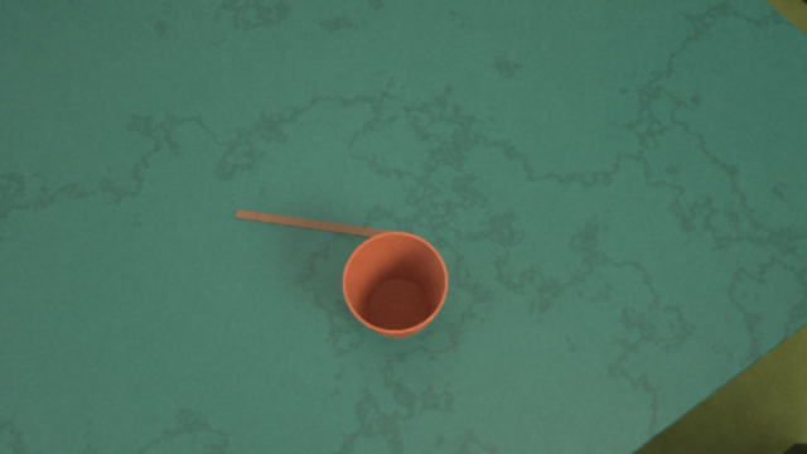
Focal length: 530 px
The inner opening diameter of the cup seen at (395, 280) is 8.1 cm.
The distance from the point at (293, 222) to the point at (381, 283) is 11.4 cm.
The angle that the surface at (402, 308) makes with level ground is 0 degrees.
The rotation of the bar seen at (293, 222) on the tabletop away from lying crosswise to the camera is 9 degrees.
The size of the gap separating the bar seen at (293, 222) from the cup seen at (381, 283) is 3.7 cm.
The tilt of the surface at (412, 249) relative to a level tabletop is 84 degrees.
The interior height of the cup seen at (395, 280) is 8.9 cm.
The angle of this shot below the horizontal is 68 degrees.
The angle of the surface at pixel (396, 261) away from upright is 9 degrees.
